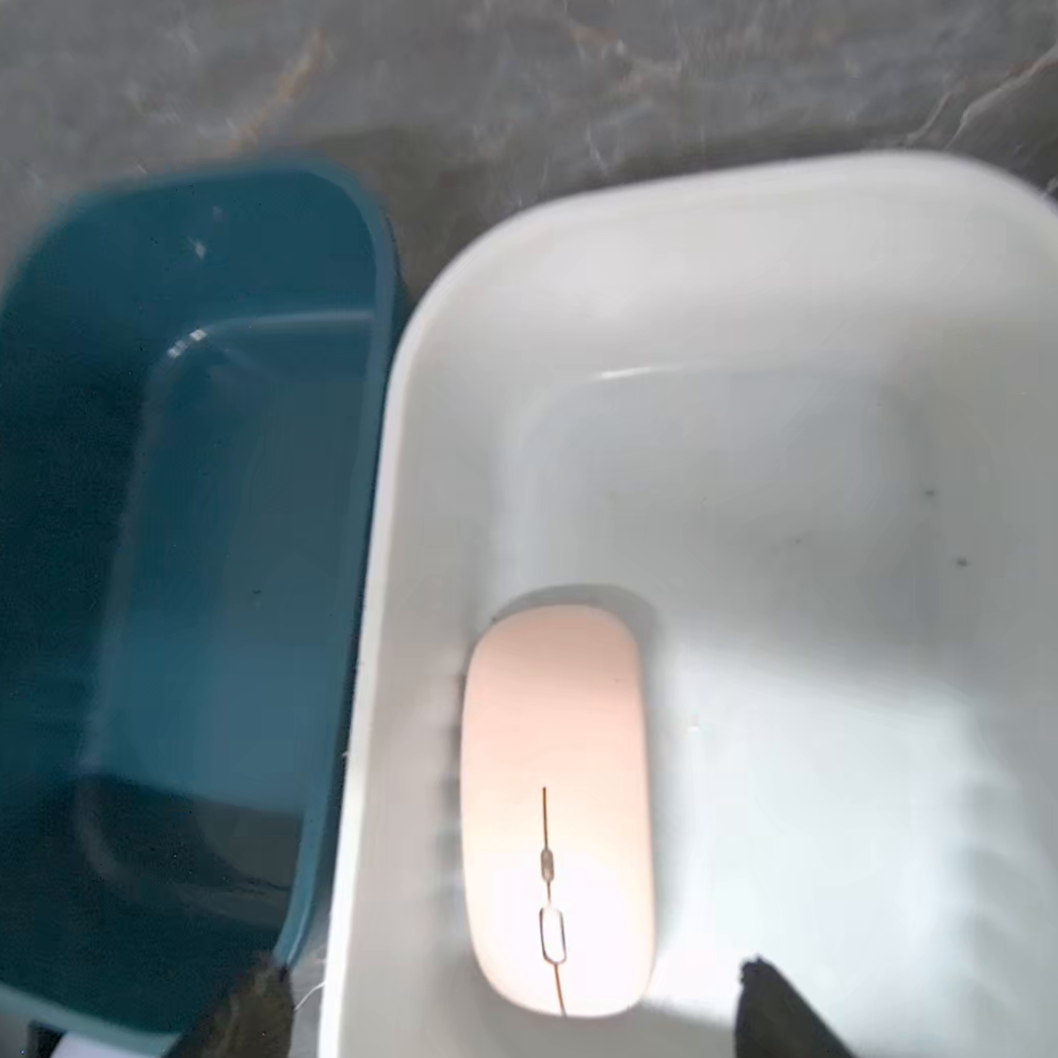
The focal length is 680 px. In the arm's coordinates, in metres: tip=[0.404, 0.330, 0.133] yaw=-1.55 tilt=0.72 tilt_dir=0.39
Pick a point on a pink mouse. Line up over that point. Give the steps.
Pink mouse: pixel (559, 805)
Where the gripper would land: (625, 880)
Error right in the image ≈ -0.018 m
Error up in the image ≈ 0.017 m
Image right, in the arm's axes = (cos(yaw), sin(yaw)) = (cos(-1.55), sin(-1.55)) = (0.021, -1.000)
Image up, in the arm's axes = (-sin(yaw), cos(yaw)) = (1.000, 0.021)
Move = error right × image right + error up × image up = -0.018 × (0.021, -1.000) + 0.017 × (1.000, 0.021) = (0.017, 0.018) m
Goal = tip + move = (0.404, 0.330) + (0.017, 0.018) = (0.421, 0.348) m
Distance to move = √(0.017² + 0.018²) = 0.025 m
Lined up before moving (within 0.02 m)? 0.025 ≥ 0.02, so no
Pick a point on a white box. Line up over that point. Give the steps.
White box: pixel (739, 185)
Where the gripper would land: (625, 880)
Error right in the image ≈ 0.037 m
Error up in the image ≈ 0.146 m
Image right, in the arm's axes = (cos(yaw), sin(yaw)) = (cos(-1.55), sin(-1.55)) = (0.021, -1.000)
Image up, in the arm's axes = (-sin(yaw), cos(yaw)) = (1.000, 0.021)
Move = error right × image right + error up × image up = 0.037 × (0.021, -1.000) + 0.146 × (1.000, 0.021) = (0.147, -0.034) m
Goal = tip + move = (0.404, 0.330) + (0.147, -0.034) = (0.551, 0.296) m
Distance to move = √(0.147² + (-0.034)²) = 0.151 m
Lined up before moving (within 0.02 m)? 0.151 ≥ 0.02, so no
